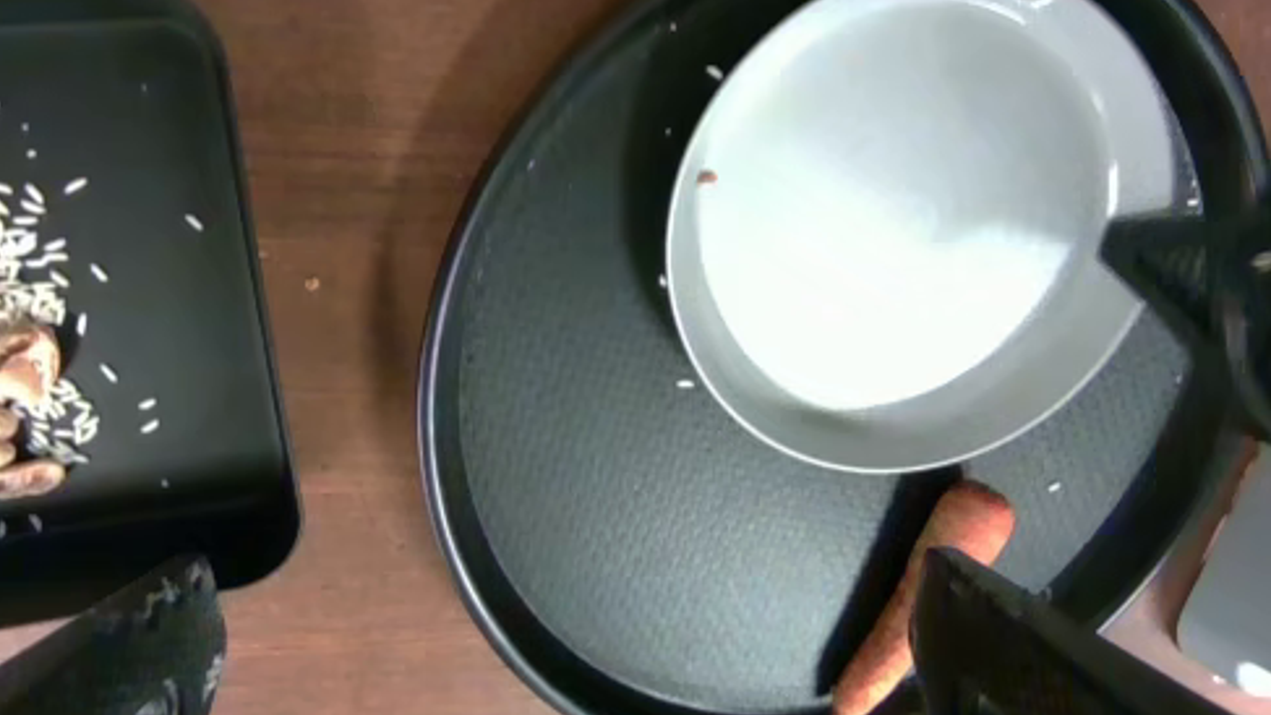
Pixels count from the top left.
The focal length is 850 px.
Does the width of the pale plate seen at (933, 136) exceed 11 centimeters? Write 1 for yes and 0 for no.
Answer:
1
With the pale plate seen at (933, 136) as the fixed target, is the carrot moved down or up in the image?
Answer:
Up.
